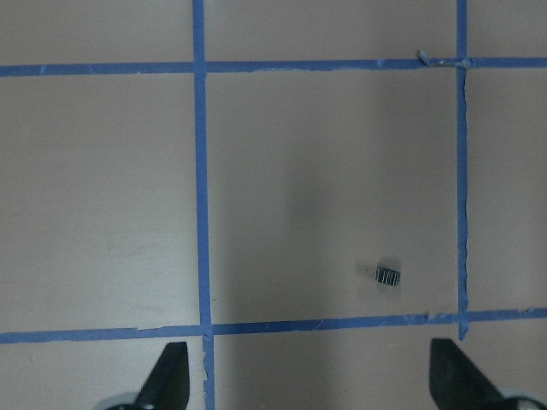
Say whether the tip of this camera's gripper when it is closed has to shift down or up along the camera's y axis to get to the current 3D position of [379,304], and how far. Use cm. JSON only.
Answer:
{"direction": "down", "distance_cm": 3.5}

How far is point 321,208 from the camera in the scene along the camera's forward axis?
14.59 inches

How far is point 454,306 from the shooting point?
0.378 metres

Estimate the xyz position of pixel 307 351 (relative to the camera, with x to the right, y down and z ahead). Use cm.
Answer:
(3.0, 13.6, 37.2)

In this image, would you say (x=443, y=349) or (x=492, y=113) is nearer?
(x=443, y=349)

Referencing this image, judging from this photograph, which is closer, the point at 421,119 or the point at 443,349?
the point at 443,349

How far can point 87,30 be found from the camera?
0.357 m

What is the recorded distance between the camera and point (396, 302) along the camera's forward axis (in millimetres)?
375

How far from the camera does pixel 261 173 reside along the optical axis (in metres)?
0.367

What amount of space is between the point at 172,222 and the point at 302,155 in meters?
0.136

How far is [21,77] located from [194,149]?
16.7cm

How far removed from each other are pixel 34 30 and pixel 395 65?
0.330 metres

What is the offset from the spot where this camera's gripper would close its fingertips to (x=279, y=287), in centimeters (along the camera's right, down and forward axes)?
(-0.9, 1.8, 21.0)

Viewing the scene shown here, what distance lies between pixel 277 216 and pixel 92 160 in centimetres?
17.6

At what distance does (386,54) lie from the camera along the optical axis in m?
0.370

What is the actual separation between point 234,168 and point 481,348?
29.2 cm

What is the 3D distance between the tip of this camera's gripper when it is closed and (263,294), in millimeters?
212

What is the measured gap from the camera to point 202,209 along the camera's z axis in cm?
36.5

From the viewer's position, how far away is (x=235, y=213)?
36.7cm

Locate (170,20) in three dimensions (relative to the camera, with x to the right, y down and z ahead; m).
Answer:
(-0.096, -0.170, 0.360)

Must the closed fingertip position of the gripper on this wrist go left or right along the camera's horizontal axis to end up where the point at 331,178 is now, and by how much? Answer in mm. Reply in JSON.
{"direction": "right", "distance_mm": 39}

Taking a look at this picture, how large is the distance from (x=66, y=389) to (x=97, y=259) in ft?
0.407

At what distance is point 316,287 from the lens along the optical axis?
372mm

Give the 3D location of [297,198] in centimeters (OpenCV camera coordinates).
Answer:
(2.1, -0.7, 36.9)

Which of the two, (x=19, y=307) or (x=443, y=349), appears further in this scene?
(x=19, y=307)
